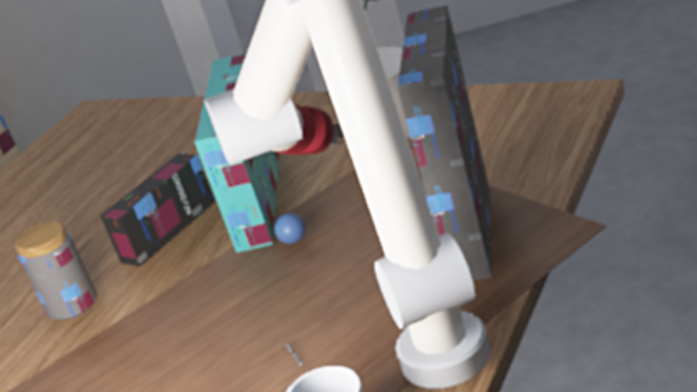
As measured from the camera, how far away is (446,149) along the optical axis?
133.5 centimetres

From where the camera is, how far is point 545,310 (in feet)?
9.23

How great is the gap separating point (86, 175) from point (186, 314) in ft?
1.77

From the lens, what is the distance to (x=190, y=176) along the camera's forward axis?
173.8 cm

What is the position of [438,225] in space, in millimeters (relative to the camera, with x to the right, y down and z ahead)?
(109, 36, 1391)

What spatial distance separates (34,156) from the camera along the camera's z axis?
2.11m

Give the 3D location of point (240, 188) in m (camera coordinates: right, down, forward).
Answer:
(-0.146, -0.010, 1.587)

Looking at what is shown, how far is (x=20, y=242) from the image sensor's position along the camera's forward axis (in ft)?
5.15

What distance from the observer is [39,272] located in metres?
1.56

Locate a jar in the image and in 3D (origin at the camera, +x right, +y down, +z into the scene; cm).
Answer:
(56, 270), at (-38.5, 9.9, 156.3)

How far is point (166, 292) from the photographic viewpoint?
159.8 centimetres

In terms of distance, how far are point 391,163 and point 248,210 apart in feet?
1.48

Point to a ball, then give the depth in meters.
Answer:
[290,228], 1.594 meters

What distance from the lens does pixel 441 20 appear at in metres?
1.43
